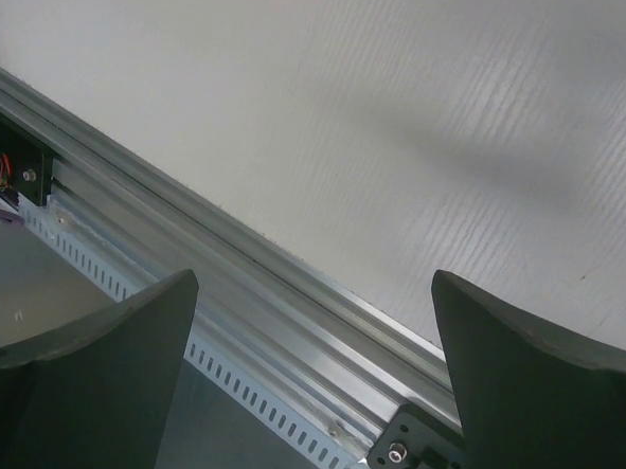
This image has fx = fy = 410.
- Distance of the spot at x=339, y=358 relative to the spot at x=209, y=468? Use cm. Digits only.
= 23.0
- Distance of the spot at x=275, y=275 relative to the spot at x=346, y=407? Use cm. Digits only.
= 11.6
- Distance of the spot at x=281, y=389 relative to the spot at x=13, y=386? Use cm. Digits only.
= 30.7
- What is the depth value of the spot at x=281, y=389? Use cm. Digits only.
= 34.8
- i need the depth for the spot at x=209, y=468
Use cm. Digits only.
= 42.7
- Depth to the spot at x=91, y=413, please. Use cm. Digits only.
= 8.3
